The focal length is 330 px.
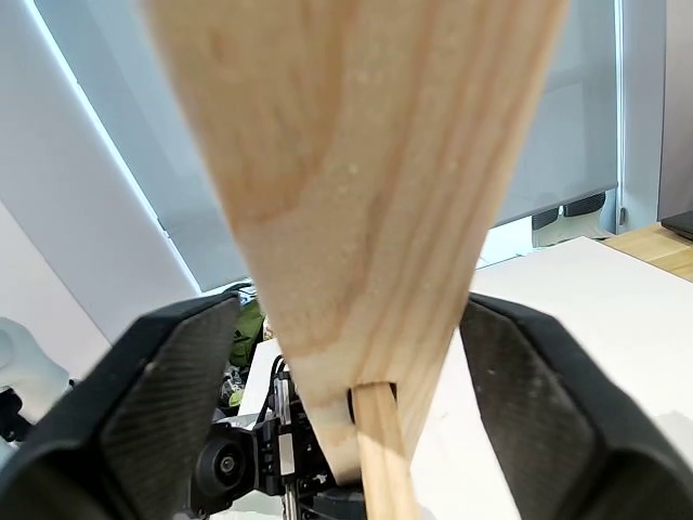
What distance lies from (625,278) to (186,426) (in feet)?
2.071

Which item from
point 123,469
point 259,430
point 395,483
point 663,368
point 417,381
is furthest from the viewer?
point 663,368

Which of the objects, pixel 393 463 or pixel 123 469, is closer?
pixel 123 469

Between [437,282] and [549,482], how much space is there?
42 millimetres

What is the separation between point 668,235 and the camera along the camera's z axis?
0.562 meters

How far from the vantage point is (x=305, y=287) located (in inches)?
2.81

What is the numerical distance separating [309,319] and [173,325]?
29 mm

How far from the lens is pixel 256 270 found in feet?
0.223

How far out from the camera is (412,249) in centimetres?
6.6

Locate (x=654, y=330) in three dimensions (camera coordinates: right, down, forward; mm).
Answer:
(384, 64, 406)

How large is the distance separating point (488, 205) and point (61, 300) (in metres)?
1.230

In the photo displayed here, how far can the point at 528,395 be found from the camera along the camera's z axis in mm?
64

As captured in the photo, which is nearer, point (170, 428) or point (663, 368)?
point (170, 428)

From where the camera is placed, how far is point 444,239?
0.066m

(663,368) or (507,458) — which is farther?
(663,368)

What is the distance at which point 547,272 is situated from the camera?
0.581 metres

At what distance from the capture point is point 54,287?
0.938 metres

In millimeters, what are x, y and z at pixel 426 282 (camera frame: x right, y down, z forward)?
(18, 1, 72)

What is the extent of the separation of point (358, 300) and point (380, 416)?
36 mm

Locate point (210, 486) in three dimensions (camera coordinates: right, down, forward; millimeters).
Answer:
(-71, 109, 173)

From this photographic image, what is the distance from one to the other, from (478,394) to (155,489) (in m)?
0.077

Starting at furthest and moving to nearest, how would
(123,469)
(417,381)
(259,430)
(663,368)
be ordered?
1. (663,368)
2. (259,430)
3. (417,381)
4. (123,469)

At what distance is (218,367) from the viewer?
0.287ft
